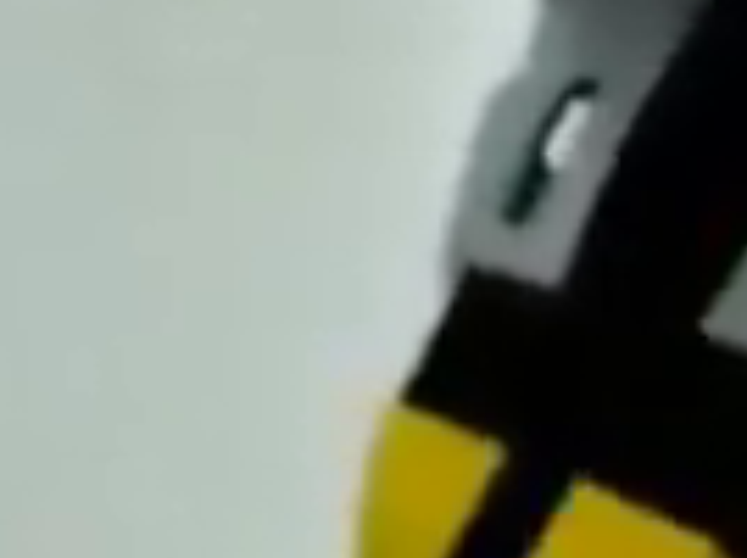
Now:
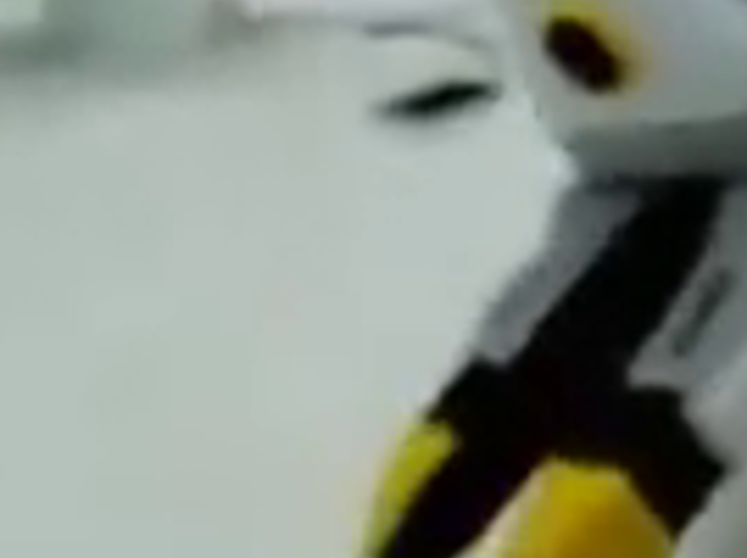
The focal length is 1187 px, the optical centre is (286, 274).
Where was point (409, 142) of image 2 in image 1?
out of view
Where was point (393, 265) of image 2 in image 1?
[280, 106]
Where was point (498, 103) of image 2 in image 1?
out of view
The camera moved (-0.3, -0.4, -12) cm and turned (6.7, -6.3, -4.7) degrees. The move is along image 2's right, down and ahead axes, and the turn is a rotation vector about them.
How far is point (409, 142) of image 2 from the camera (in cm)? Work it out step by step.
Match in image 1: out of view, so can't triangulate
Depth by eye ≈ 69.0 cm
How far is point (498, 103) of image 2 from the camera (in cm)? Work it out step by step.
Match in image 1: out of view, so can't triangulate
Depth by eye ≈ 78.4 cm
